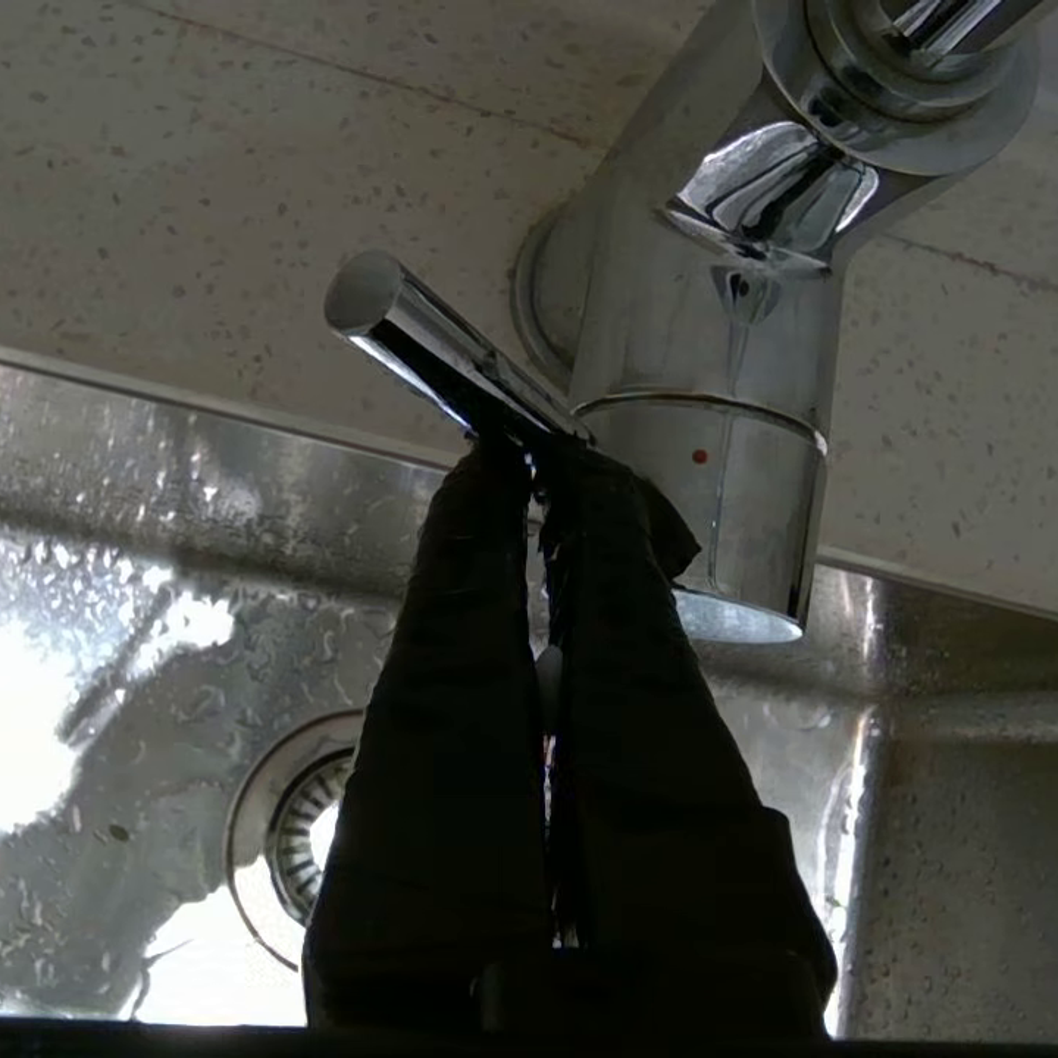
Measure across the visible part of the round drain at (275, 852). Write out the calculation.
Actual size ≈ 9.0 cm
Opposite edges: (254, 935), (310, 721)
Apparent size = √((310 - 254)² + (935 - 721)²) = 221 px
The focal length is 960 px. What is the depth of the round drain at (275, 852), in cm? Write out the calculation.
Distance from the camera = focal length × actual size / apparent size = 960 × 9.0 / 221 = 39.1 cm
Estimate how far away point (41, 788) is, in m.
0.391
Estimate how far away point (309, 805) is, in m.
0.410
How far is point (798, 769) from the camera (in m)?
0.452
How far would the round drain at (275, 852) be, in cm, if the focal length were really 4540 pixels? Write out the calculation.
Distance from the camera = focal length × actual size / apparent size = 4540 × 9.0 / 221 = 184.9 cm
